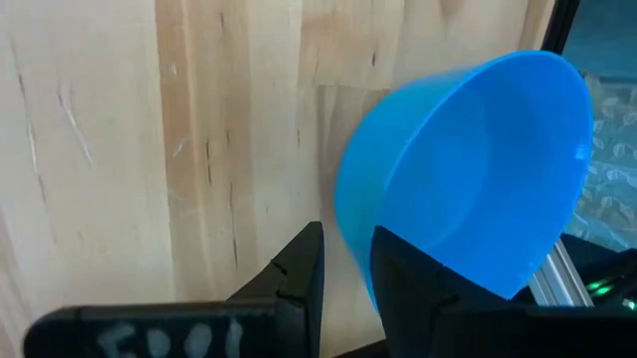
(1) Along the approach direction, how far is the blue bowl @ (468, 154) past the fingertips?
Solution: 6 cm
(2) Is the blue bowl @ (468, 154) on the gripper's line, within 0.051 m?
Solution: nope
